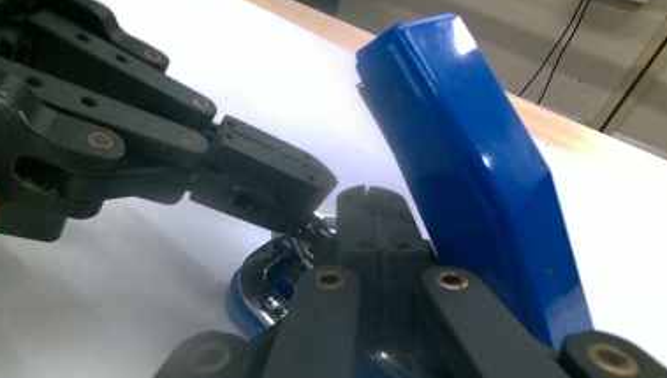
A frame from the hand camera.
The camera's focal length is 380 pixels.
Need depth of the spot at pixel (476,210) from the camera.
68 millimetres
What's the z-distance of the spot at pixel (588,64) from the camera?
1126 millimetres
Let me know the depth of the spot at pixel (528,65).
1205 millimetres
